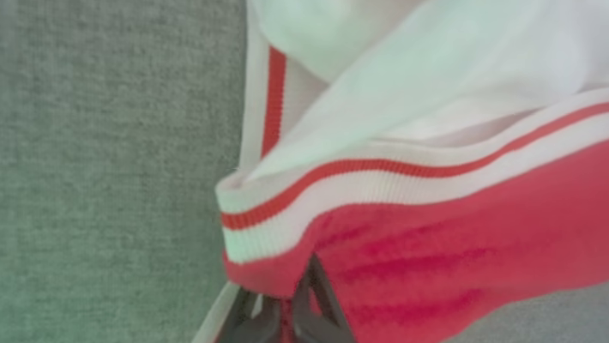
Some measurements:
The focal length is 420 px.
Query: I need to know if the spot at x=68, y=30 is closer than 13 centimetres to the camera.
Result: Yes
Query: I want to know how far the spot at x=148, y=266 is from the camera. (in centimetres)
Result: The depth is 9.7 centimetres.
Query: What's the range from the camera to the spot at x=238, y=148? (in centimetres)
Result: Maybe 9.8 centimetres.
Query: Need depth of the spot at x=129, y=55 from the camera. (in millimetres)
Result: 82 millimetres.
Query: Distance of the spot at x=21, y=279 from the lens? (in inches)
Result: 3.4 inches or so.
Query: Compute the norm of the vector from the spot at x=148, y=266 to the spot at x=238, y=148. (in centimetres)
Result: That's roughly 3.4 centimetres.
